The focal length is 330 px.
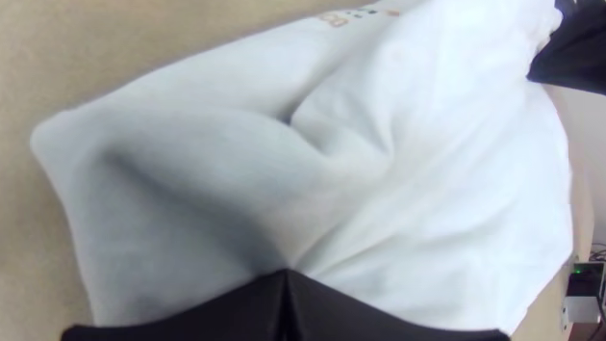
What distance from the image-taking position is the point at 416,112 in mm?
142

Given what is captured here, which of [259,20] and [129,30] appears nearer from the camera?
[129,30]

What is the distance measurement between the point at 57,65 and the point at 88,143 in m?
0.034

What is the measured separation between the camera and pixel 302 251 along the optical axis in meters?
0.111

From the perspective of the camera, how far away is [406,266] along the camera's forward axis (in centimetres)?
13.4

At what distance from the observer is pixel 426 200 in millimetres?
146

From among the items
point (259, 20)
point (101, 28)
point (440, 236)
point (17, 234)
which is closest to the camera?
point (17, 234)

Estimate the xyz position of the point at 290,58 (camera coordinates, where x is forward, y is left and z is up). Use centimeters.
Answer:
(12.1, 0.4, 4.3)

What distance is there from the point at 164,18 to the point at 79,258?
8.8cm

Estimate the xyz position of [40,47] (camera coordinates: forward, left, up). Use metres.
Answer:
(0.082, 0.089, 0.045)

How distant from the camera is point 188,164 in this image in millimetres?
96

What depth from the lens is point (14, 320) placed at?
0.217 ft

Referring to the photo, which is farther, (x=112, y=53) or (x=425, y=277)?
(x=425, y=277)

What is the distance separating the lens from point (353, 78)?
0.126m

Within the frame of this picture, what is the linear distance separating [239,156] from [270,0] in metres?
0.075

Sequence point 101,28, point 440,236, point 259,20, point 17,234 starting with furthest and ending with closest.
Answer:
point 440,236
point 259,20
point 101,28
point 17,234

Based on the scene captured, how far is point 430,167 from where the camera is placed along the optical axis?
0.148 meters

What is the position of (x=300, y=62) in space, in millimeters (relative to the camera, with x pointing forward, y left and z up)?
(123, 1, 41)

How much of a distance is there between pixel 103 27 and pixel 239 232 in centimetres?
8.8

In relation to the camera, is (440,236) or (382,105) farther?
(440,236)

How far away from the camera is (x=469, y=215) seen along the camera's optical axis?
164 mm

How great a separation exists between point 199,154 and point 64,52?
6.2 cm

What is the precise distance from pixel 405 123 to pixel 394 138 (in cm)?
1.1
